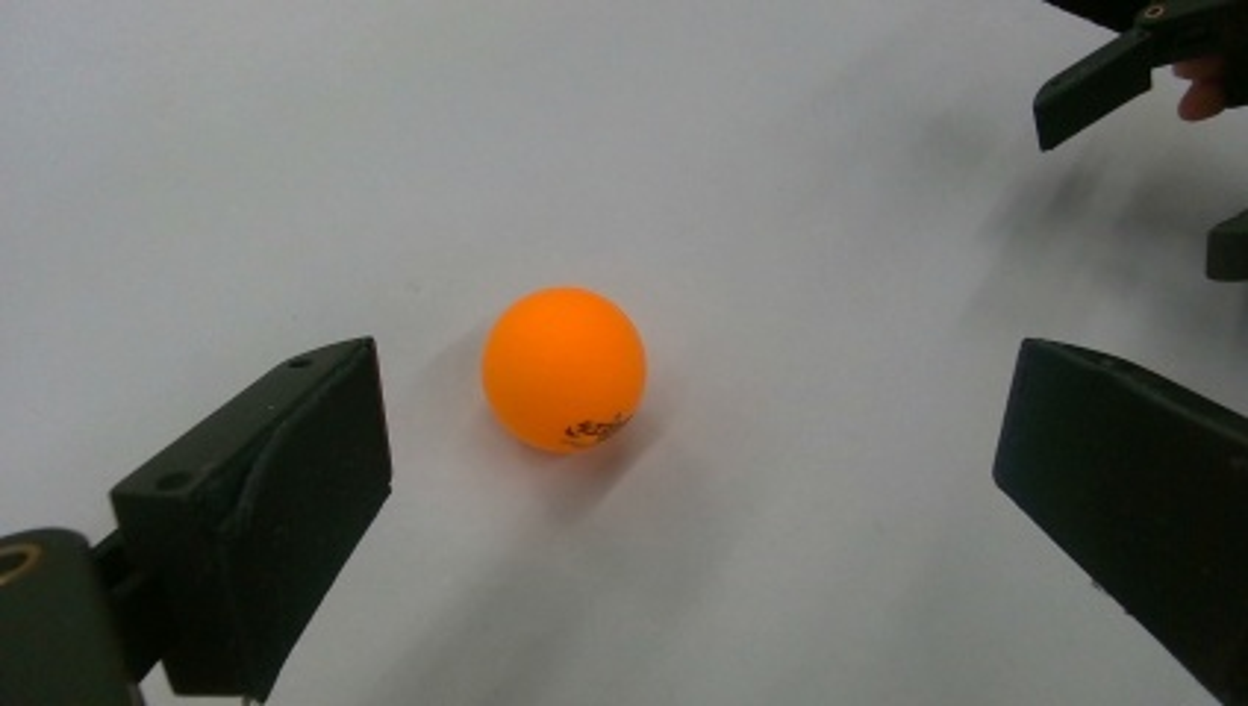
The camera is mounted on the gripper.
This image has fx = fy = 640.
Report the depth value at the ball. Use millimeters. 143
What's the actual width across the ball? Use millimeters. 39
